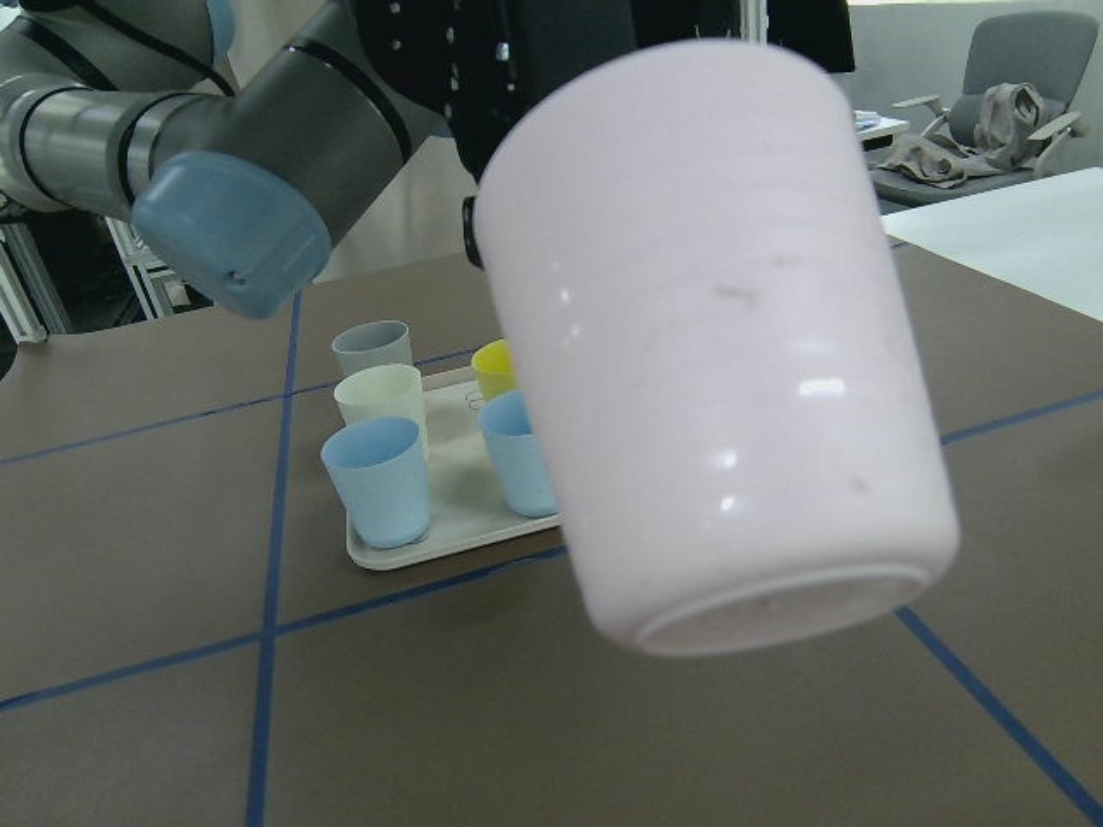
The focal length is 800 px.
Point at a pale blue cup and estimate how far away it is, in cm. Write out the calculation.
Location: (373, 457)
Opposite edges: (366, 420), (390, 547)
Span in the image = √((390 - 366)² + (547 - 420)²) = 129 px
True span ≈ 10.2 cm
Depth = focal length × true span / span in the image = 800 × 10.2 / 129 = 63.3 cm
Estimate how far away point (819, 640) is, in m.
0.48
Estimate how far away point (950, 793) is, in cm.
38.9
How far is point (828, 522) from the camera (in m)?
0.13
